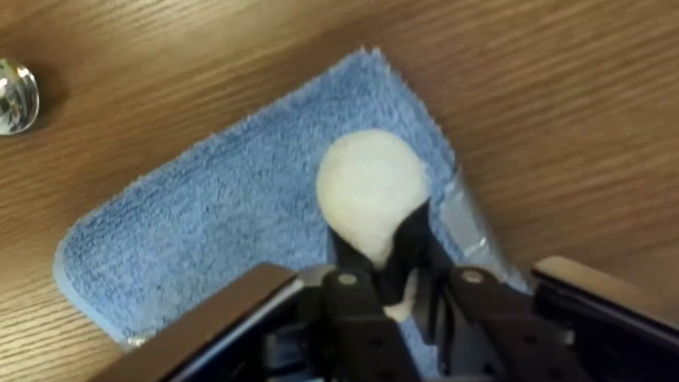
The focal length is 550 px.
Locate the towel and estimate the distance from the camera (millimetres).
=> (230,206), 227mm
